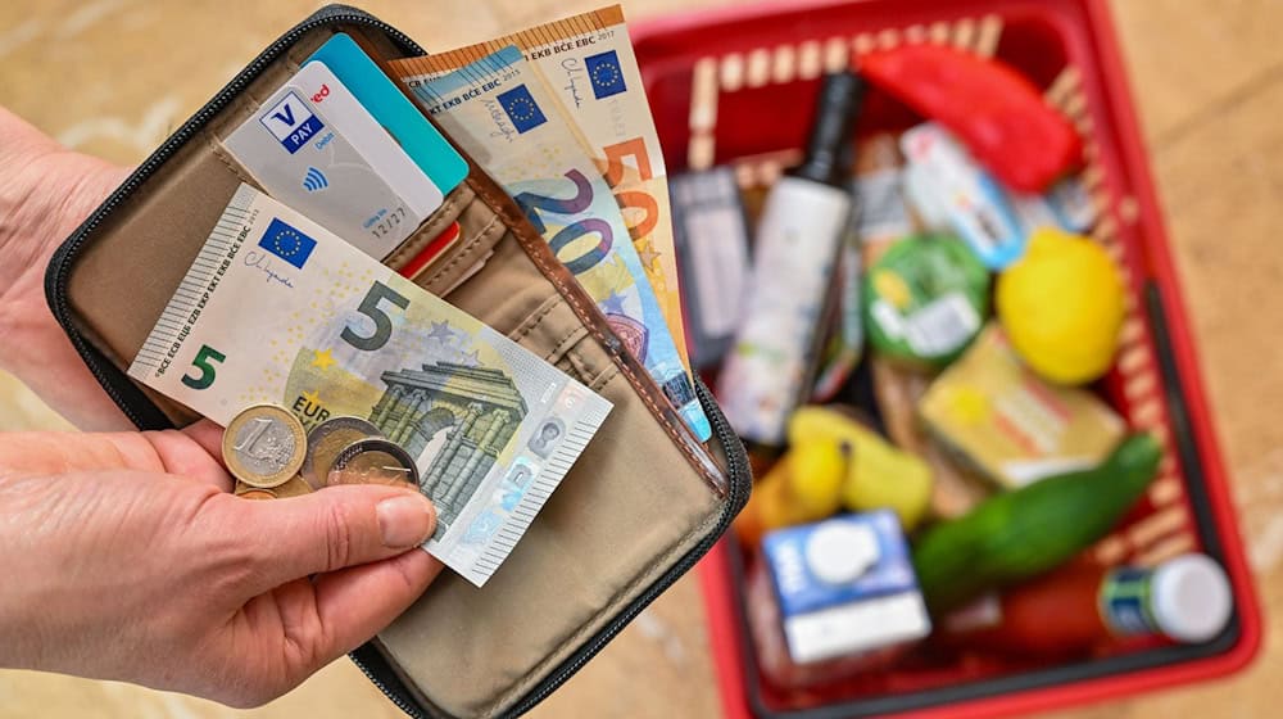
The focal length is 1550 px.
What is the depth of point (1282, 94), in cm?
113.2
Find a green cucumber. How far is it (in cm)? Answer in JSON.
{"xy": [1032, 527], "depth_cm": 93.1}
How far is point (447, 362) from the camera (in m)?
0.737
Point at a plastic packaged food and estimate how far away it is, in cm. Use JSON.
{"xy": [1016, 416], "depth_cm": 97.1}
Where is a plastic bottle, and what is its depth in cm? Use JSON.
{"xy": [792, 272], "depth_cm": 97.2}
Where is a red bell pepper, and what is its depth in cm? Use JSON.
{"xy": [980, 109], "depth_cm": 98.2}
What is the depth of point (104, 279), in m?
0.714
